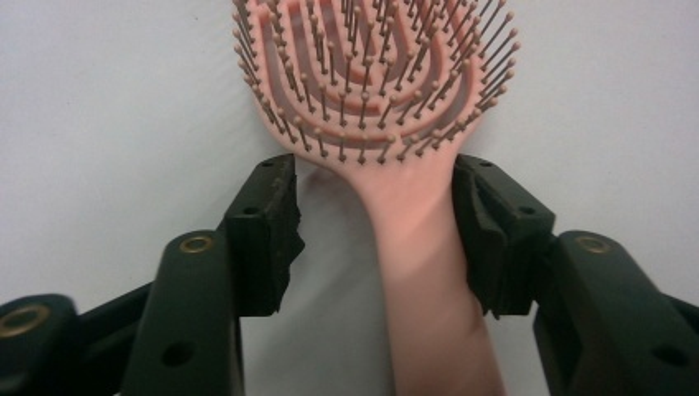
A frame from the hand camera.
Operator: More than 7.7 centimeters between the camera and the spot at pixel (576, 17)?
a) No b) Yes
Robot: b) Yes
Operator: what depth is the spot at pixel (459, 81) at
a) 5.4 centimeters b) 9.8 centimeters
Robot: b) 9.8 centimeters
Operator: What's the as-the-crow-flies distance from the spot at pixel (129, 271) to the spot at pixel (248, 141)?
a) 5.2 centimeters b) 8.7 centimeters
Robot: a) 5.2 centimeters
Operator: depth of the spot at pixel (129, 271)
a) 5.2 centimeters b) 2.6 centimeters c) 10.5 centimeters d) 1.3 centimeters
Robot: c) 10.5 centimeters
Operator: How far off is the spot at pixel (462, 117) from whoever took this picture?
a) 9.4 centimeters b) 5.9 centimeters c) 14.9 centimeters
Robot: a) 9.4 centimeters
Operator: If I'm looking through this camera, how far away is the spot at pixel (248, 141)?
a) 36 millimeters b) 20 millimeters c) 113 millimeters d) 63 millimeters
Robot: c) 113 millimeters
